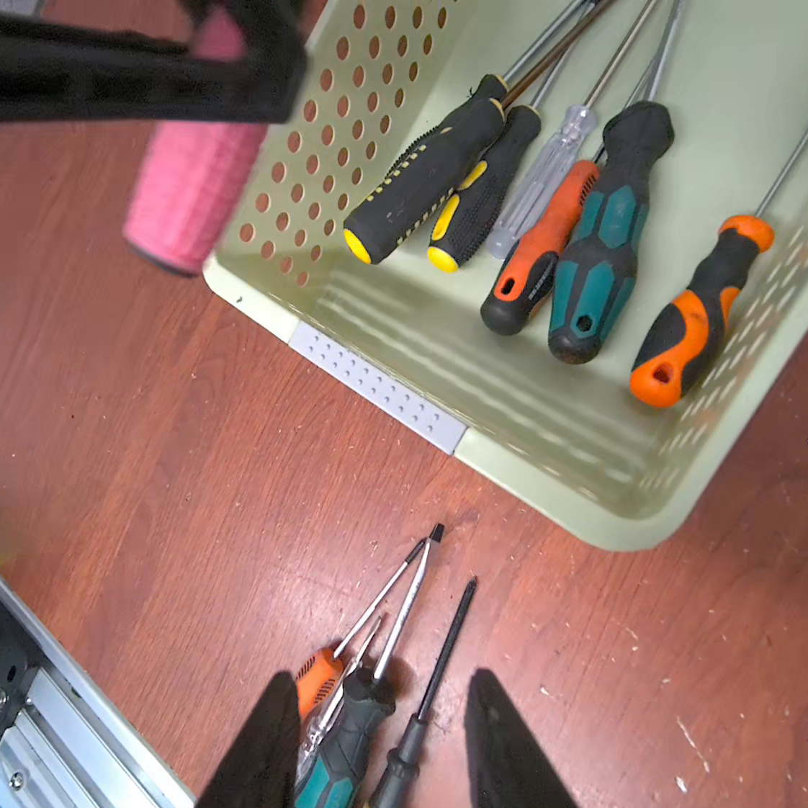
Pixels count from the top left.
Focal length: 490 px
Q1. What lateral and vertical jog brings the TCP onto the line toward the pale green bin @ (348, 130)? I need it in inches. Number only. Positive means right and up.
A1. -1.0, 4.1

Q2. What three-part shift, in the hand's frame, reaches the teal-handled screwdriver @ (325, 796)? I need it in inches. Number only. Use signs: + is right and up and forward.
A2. -1.2, -6.1, 2.6

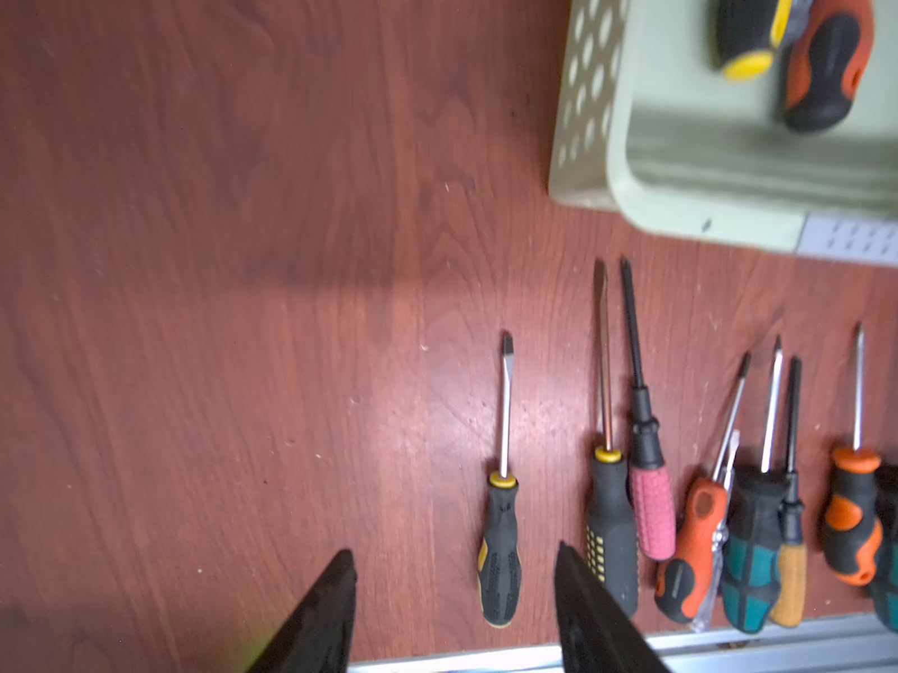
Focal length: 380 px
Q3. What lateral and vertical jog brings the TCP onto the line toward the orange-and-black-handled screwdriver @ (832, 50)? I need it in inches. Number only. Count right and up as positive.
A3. 6.2, 4.7

